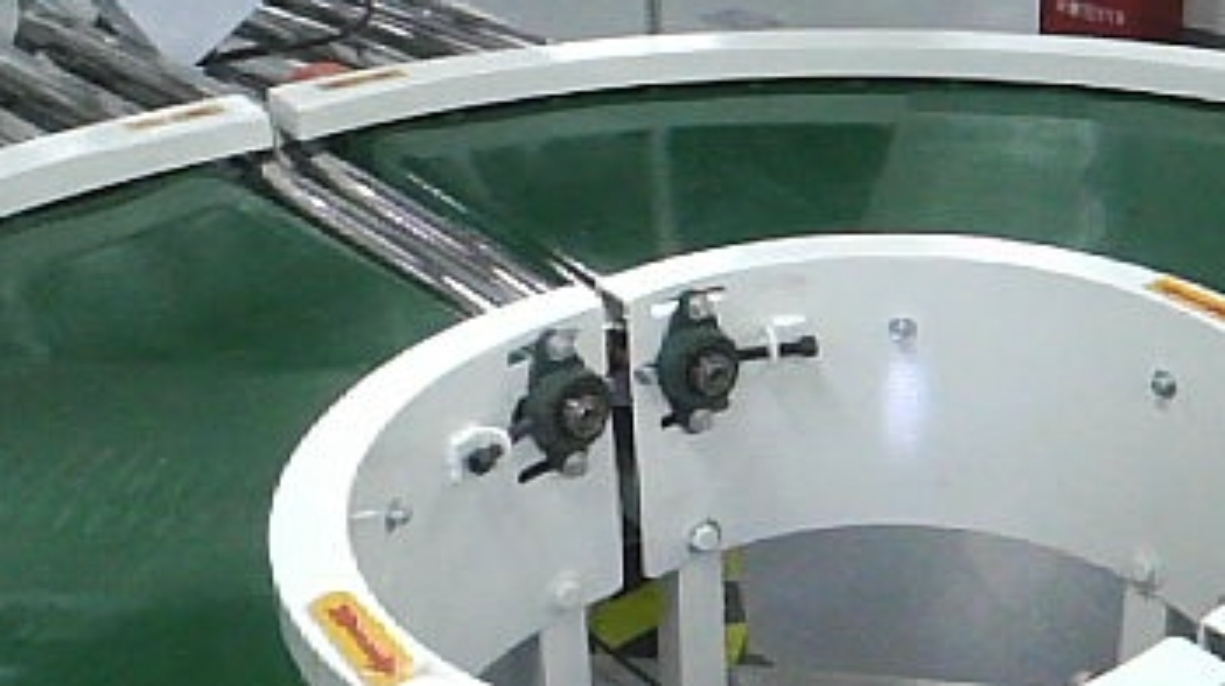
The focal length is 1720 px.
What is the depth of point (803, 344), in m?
1.258
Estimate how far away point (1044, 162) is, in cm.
154.3
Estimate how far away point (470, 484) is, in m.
1.103
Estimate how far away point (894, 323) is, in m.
1.264
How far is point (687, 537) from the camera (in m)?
1.279
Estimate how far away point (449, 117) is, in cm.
161.5
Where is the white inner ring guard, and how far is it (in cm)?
(1174, 439), 118.9 cm
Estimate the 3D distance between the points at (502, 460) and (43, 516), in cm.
26.8
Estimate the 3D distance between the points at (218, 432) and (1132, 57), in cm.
95.9
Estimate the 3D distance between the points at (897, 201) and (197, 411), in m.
0.588
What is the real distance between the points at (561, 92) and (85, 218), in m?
0.450
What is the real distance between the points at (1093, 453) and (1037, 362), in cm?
7.7
